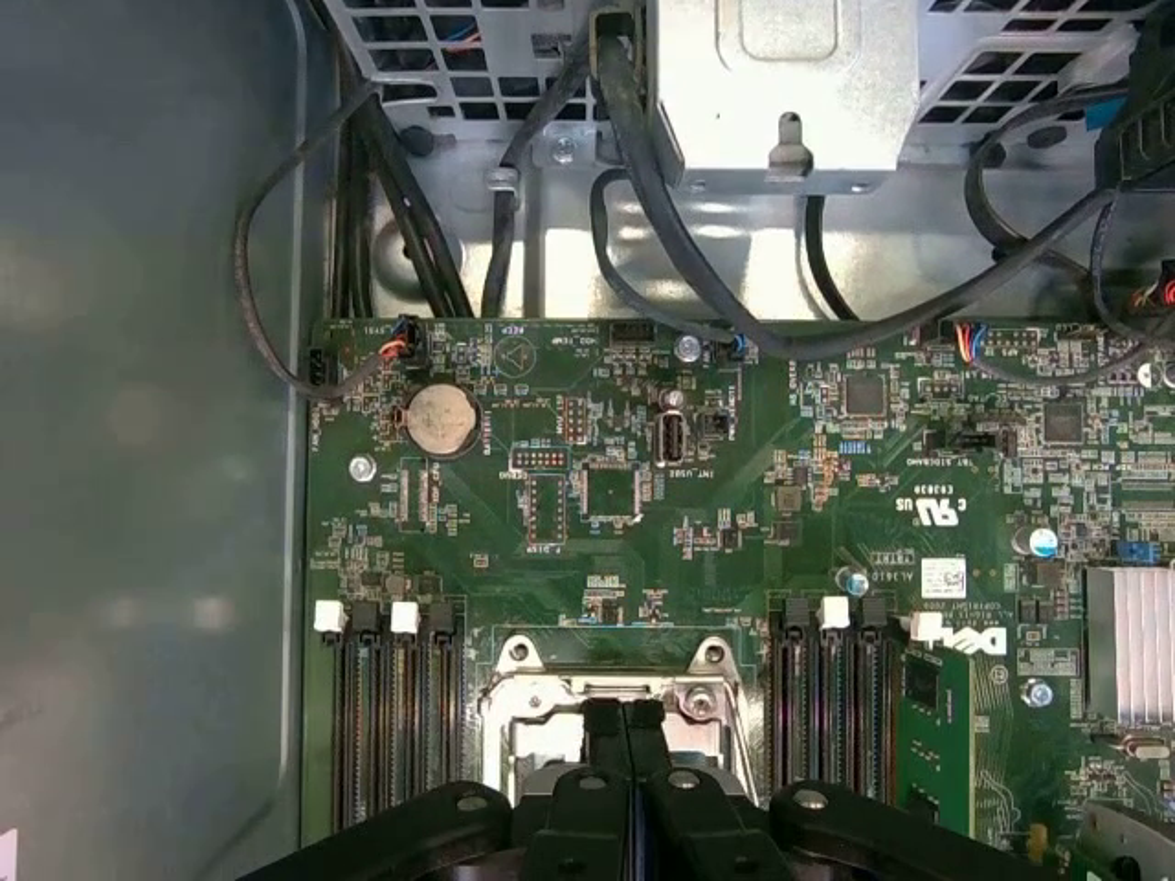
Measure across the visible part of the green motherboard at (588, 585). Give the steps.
Actual size ≈ 22.6 cm
Edge pixels: (308, 582), (1090, 593)
Size in the image = √((1090 − 308)² + (593 − 582)²) = 782 px
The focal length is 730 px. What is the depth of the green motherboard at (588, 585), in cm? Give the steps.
Depth = focal length × actual size / size in the image = 730 × 22.6 / 782 = 21.1 cm
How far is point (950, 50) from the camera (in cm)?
18.4
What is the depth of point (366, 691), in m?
0.206
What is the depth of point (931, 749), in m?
0.186
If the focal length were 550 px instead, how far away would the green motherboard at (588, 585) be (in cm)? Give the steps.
Depth = focal length × actual size / size in the image = 550 × 22.6 / 782 = 15.9 cm
